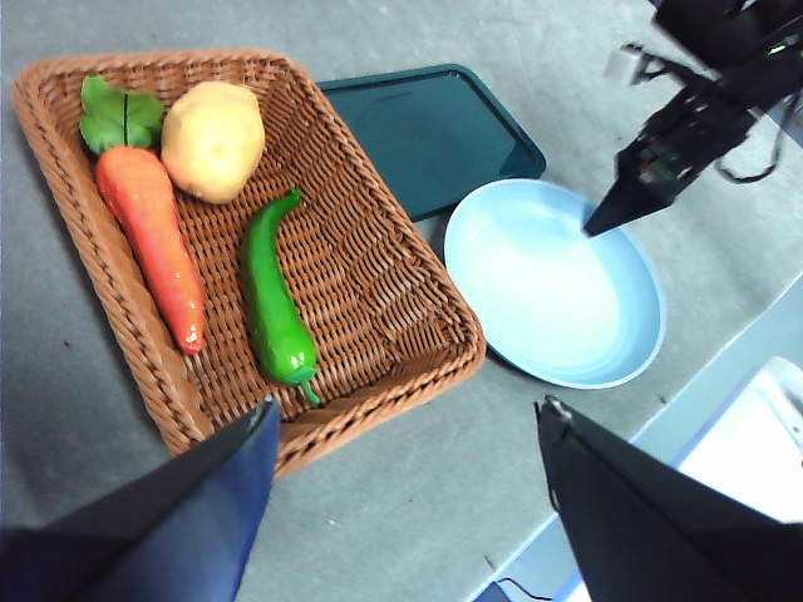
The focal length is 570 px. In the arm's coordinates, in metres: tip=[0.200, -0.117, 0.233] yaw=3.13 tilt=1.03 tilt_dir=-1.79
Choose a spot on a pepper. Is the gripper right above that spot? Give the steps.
Pepper: at (274, 295)
Where the gripper would land: below the picture
Error right in the picture ≈ -0.030 m
Error up in the picture ≈ 0.154 m
Picture right, in the arm's axes = (cos(yaw), sin(yaw)) = (cos(3.13), sin(3.13)) = (-1.000, 0.012)
Picture up, in the arm's axes = (-sin(yaw), cos(yaw)) = (-0.012, -1.000)
Move = error right * picture right + error up * picture up = -0.030 * (-1.000, 0.012) + 0.154 * (-0.012, -1.000) = (0.028, -0.154) m
New position = tip + move = (0.200, -0.117) + (0.028, -0.154) = (0.228, -0.271) m
Length of the move = sqrt(0.028^2 + (-0.154)^2) = 0.157 m
Lined up (within 0.02 m)? 0.157 >= 0.02, so no
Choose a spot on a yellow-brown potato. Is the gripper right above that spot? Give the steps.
Yellow-brown potato: at (213, 141)
Where the gripper would land: below the picture
Error right in the picture ≈ -0.082 m
Error up in the picture ≈ 0.240 m
Picture right, in the arm's axes = (cos(yaw), sin(yaw)) = (cos(3.13), sin(3.13)) = (-1.000, 0.012)
Picture up, in the arm's axes = (-sin(yaw), cos(yaw)) = (-0.012, -1.000)
Move = error right * picture right + error up * picture up = -0.082 * (-1.000, 0.012) + 0.240 * (-0.012, -1.000) = (0.079, -0.241) m
New position = tip + move = (0.200, -0.117) + (0.079, -0.241) = (0.279, -0.358) m
Length of the move = sqrt(0.079^2 + (-0.241)^2) = 0.254 m
Lined up (within 0.02 m)? 0.254 >= 0.02, so no
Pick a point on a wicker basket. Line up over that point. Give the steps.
Wicker basket: at (365, 251)
Where the gripper would land: below the picture
Error right in the picture ≈ 0.027 m
Error up in the picture ≈ 0.217 m
Picture right, in the arm's axes = (cos(yaw), sin(yaw)) = (cos(3.13), sin(3.13)) = (-1.000, 0.012)
Picture up, in the arm's axes = (-sin(yaw), cos(yaw)) = (-0.012, -1.000)
Move = error right * picture right + error up * picture up = 0.027 * (-1.000, 0.012) + 0.217 * (-0.012, -1.000) = (-0.030, -0.217) m
New position = tip + move = (0.200, -0.117) + (-0.030, -0.217) = (0.170, -0.334) m
Length of the move = sqrt((-0.030)^2 + (-0.217)^2) = 0.219 m
Lined up before moving (within 0.02 m)? 0.219 >= 0.02, so no
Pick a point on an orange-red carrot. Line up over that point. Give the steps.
Orange-red carrot: at (151, 240)
Where the gripper would land: below the picture
Error right in the picture ≈ -0.102 m
Error up in the picture ≈ 0.173 m
Picture right, in the arm's axes = (cos(yaw), sin(yaw)) = (cos(3.13), sin(3.13)) = (-1.000, 0.012)
Picture up, in the arm's axes = (-sin(yaw), cos(yaw)) = (-0.012, -1.000)
Move = error right * picture right + error up * picture up = -0.102 * (-1.000, 0.012) + 0.173 * (-0.012, -1.000) = (0.100, -0.174) m
New position = tip + move = (0.200, -0.117) + (0.100, -0.174) = (0.300, -0.291) m
Length of the move = sqrt(0.100^2 + (-0.174)^2) = 0.201 m
Lined up before moving (within 0.02 m)? 0.201 >= 0.02, so no
